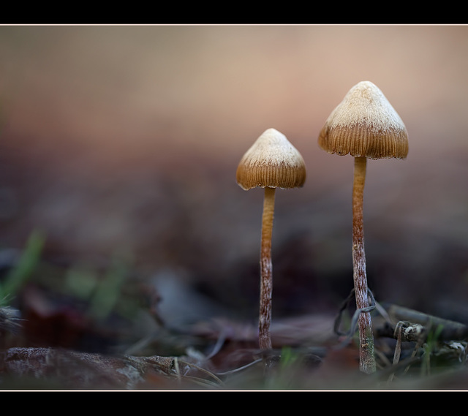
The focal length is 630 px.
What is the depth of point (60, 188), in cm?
17.4
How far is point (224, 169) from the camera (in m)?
0.184
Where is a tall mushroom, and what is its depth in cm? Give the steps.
Position in the image: (364, 142)
Edge pixels: (362, 371), (364, 81)
Size in pixels = sqrt((364 - 362)^2 + (371 - 81)^2) = 290 px
Real size: about 6.4 cm
Depth = focal length * real size / size in pixels = 630 * 6.4 / 290 = 13.9 cm
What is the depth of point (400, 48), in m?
0.164
